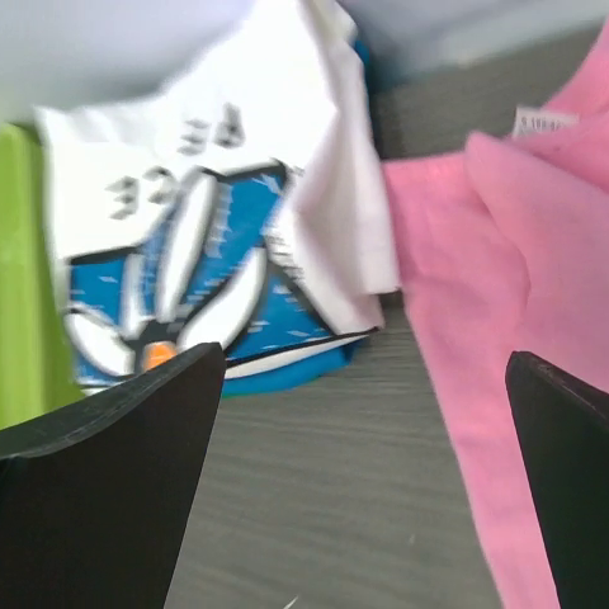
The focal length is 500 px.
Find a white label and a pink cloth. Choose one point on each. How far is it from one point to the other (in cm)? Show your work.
White label: at (534, 121), depth ≈ 24.6 cm
Pink cloth: at (604, 246), depth ≈ 22.6 cm
Difference in the image plane ≈ 7.0 cm
Depth difference = 24.6 - 22.6 = 2.0 cm
Straight-line distance = √(difference in the image plane² + depth difference²) = √(7.0² + 2.0²) = 7.3 cm
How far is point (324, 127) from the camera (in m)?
0.258
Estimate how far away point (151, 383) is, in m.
0.110
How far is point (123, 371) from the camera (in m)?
0.308
